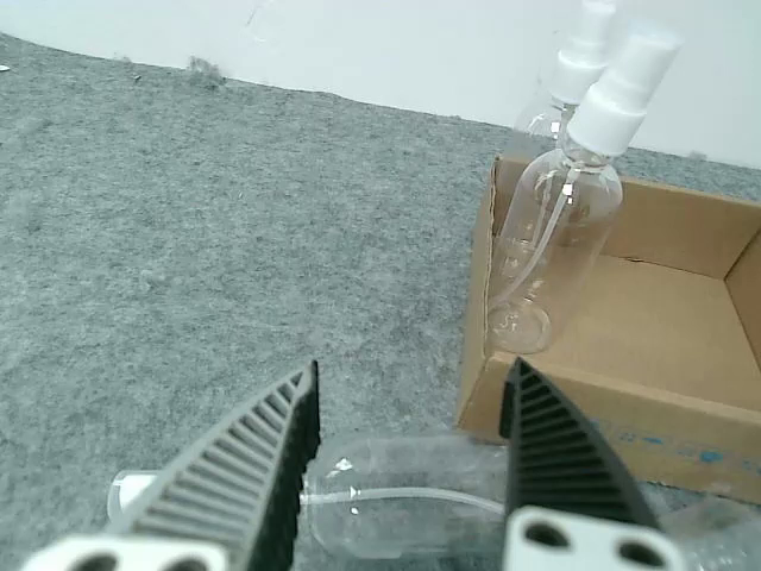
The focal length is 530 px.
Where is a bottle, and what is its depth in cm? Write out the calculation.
Location: (566, 201)
Edges: (526, 167), (618, 206)
Apparent span = √((618 − 526)² + (206 − 167)²) = 100 px
Real span ≈ 4.0 cm
Distance from the camera = focal length × real span / apparent span = 530 × 4.0 / 100 = 21.2 cm
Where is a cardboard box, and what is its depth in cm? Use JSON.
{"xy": [656, 357], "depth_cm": 27.8}
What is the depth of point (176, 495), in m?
0.083
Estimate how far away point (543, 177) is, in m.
0.222
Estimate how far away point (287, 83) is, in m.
0.459
